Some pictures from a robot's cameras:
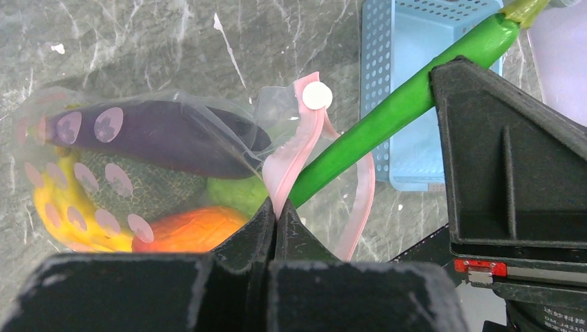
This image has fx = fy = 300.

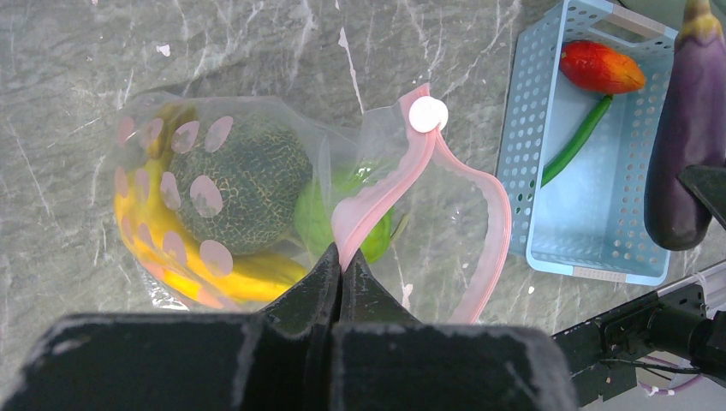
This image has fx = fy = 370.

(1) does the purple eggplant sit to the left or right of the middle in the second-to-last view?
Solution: Left.
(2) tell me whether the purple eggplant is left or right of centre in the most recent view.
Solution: Right.
